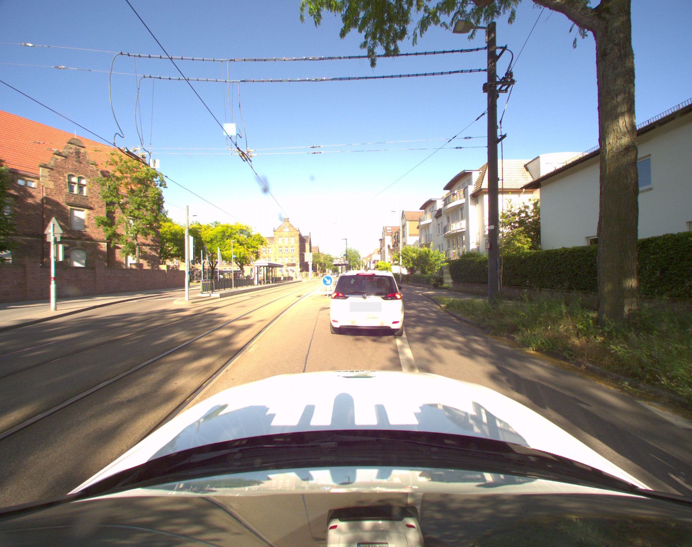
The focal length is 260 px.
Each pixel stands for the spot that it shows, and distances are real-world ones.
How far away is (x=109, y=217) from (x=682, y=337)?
47.6m

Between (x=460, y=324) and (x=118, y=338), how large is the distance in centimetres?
939

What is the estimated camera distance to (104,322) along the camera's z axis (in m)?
9.06

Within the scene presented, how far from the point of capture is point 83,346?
19.4 feet

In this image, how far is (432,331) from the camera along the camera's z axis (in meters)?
6.98

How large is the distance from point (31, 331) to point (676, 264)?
684 inches

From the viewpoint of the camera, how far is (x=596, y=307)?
15.7ft

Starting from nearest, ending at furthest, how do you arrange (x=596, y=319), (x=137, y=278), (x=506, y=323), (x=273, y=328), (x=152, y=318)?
(x=596, y=319) → (x=506, y=323) → (x=273, y=328) → (x=152, y=318) → (x=137, y=278)

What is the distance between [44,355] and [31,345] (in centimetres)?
152

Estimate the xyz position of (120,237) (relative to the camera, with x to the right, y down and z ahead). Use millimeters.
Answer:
(-27564, -4089, 30925)

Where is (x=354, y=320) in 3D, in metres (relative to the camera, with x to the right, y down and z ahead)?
(0.07, 1.09, 5.86)

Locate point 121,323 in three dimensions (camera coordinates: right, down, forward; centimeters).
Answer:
(-788, 174, 889)

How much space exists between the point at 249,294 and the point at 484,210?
21.7m

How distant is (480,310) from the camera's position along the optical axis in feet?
25.5

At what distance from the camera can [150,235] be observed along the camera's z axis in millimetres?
37703

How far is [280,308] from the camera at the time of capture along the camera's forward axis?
11748 millimetres

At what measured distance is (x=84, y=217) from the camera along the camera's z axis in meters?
31.2

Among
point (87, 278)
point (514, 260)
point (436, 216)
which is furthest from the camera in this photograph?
point (436, 216)

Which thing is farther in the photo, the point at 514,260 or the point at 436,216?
the point at 436,216

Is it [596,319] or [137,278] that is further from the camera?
[137,278]

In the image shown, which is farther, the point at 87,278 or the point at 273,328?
the point at 87,278

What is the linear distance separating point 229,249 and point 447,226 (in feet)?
138

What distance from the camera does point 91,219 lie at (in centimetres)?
3161
